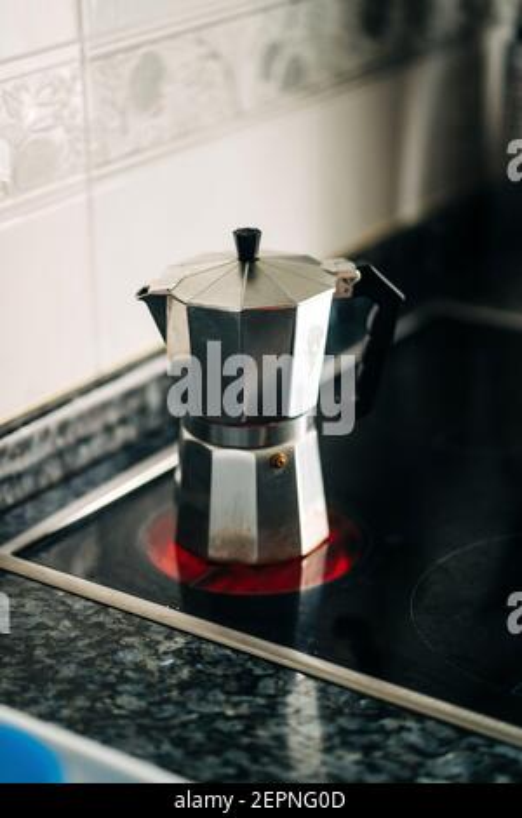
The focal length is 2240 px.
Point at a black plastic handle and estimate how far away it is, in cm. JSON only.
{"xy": [374, 333], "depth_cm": 140.1}
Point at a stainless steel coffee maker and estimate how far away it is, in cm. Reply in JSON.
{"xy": [256, 448], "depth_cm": 135.0}
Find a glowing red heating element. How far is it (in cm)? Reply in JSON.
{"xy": [253, 575], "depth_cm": 136.0}
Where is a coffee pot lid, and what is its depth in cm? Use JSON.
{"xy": [246, 279], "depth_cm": 132.6}
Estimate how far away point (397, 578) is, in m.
1.360
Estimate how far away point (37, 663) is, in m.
1.262
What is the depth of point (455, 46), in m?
1.779
